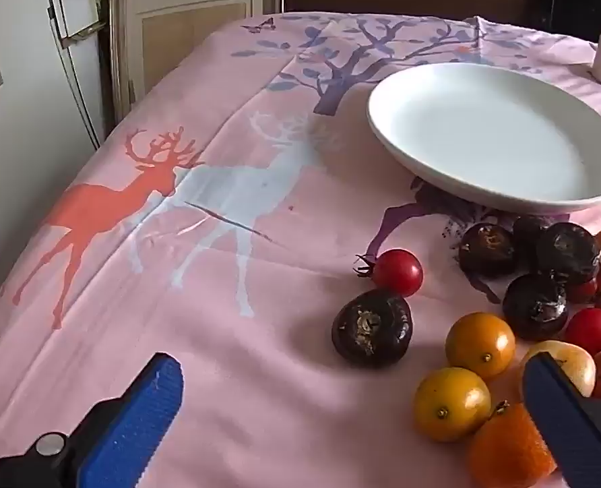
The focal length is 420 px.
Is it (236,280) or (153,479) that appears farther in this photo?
(236,280)

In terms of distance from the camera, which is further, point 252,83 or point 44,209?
point 44,209

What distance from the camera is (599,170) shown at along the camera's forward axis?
30.2cm

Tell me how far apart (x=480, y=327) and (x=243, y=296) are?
0.465ft

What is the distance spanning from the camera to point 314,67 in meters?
0.515

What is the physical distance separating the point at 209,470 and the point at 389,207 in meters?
0.220

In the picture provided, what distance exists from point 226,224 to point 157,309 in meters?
0.087

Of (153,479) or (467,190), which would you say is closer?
(153,479)

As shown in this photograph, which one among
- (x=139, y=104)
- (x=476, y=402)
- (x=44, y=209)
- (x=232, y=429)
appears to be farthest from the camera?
(x=44, y=209)

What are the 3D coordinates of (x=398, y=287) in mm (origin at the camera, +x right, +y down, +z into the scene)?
(57, 25, 236)

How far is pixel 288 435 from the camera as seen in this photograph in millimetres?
190

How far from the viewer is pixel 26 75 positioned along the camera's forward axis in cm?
101.2

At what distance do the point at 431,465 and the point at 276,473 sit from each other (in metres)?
0.074

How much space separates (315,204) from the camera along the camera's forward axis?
315mm

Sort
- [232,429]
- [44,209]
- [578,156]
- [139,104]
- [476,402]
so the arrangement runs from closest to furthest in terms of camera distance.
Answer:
[476,402] → [232,429] → [578,156] → [139,104] → [44,209]

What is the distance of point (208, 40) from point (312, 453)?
2.136 ft

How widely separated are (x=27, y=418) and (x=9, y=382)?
32 millimetres

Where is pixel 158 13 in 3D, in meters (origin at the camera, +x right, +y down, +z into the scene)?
(-0.507, -0.776, 1.206)

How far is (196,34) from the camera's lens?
1232mm

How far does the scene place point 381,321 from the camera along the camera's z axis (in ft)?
0.707

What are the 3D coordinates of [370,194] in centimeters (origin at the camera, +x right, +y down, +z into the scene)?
(5.4, -3.9, 31.8)

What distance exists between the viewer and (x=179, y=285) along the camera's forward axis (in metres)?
0.264

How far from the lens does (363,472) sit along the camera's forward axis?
0.564ft
